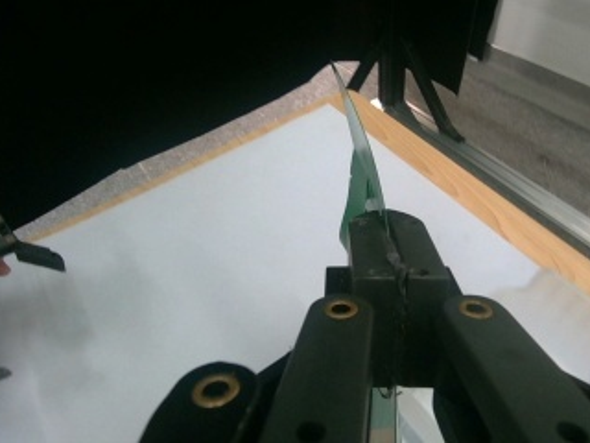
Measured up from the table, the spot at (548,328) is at 0.040 metres.
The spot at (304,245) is 0.000 metres above the table.
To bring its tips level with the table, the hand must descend 0.273 metres.
